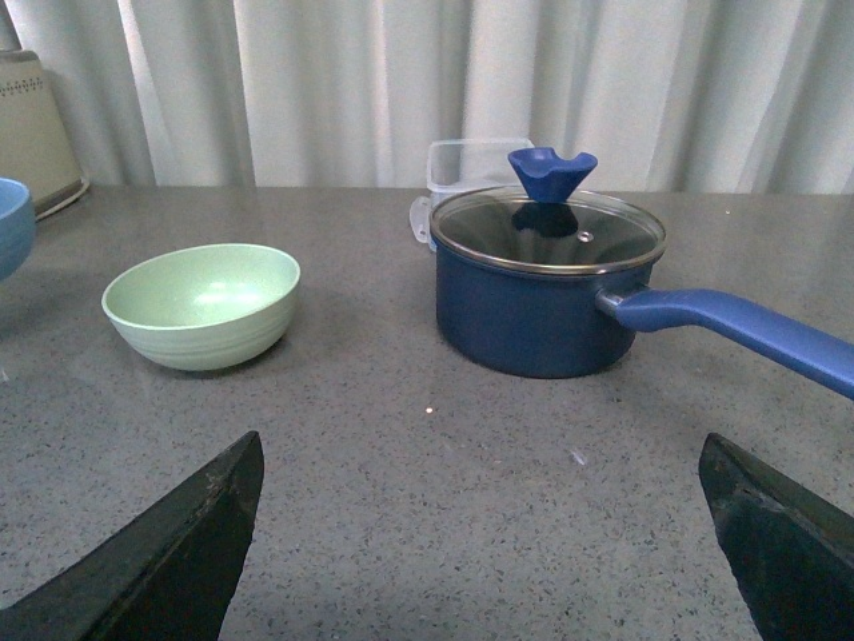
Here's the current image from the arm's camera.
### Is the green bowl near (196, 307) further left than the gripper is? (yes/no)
Yes

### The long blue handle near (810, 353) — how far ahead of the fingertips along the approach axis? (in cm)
Approximately 12.4 centimeters

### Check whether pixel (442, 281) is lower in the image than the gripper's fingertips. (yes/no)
No

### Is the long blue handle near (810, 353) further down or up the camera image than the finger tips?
Up

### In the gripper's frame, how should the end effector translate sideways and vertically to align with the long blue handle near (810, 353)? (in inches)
Right by 6.4 inches, down by 2.3 inches

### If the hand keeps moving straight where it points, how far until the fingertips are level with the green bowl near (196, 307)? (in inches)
Approximately 12.2 inches

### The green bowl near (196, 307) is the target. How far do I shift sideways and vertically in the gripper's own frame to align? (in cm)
Left by 19.9 centimeters, down by 13.5 centimeters

